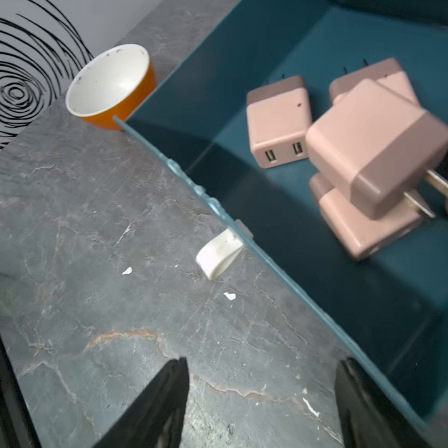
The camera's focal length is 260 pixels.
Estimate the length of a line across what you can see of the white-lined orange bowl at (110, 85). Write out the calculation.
True span ≈ 11.8 cm
Edges: (83, 120), (144, 48)
Apparent span = √((144 − 83)² + (120 − 48)²) = 94 px
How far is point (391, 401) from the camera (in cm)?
7.0
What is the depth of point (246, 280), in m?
0.232
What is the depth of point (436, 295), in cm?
12.6
